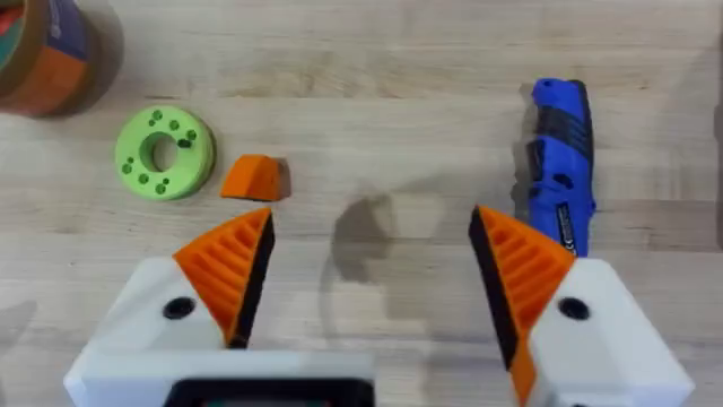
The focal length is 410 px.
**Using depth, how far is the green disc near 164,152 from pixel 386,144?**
21.6 cm

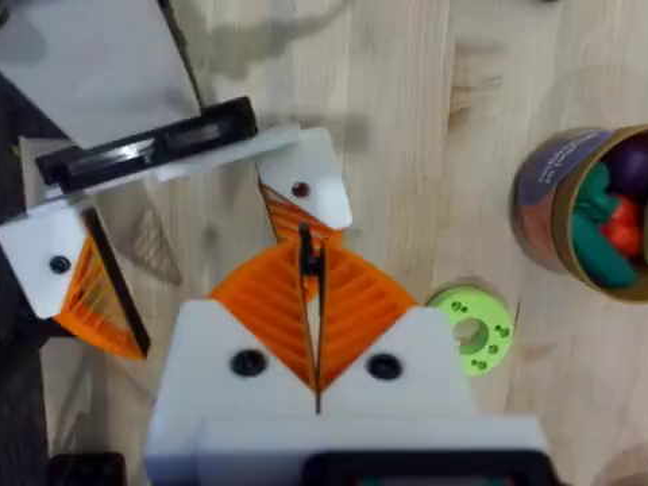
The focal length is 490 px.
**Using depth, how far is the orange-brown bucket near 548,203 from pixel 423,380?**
31.0 cm

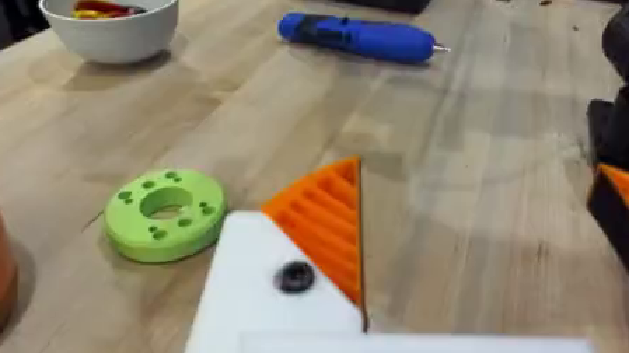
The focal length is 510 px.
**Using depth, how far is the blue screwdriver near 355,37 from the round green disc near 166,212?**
33.6 cm

